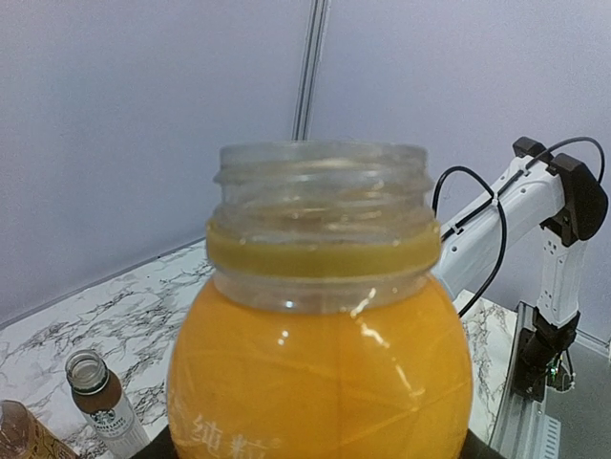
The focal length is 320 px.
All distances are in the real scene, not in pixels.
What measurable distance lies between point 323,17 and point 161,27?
1.536 feet

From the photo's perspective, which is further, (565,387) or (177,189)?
(177,189)

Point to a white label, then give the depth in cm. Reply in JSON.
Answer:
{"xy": [113, 422], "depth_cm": 22.9}

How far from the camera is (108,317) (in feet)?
1.547

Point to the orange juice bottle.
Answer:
(320, 326)

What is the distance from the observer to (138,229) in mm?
612

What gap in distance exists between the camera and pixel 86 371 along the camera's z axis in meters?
0.218

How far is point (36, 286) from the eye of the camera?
0.447 m

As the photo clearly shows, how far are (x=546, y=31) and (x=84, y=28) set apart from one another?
2.872 ft

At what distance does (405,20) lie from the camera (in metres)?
0.637

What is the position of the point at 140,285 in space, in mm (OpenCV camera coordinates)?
(-330, 96, 561)

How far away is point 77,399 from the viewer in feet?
0.684

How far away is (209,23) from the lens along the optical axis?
1.784 ft

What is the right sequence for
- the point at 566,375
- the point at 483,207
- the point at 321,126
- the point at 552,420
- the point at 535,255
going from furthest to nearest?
the point at 321,126 > the point at 535,255 > the point at 566,375 > the point at 552,420 > the point at 483,207

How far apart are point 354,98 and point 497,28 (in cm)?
40.9

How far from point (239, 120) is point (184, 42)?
23.9cm

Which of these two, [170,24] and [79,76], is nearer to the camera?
[79,76]

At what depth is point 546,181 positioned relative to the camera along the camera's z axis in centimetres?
26.7

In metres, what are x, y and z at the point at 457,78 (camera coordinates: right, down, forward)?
(0.331, -0.354, 0.620)
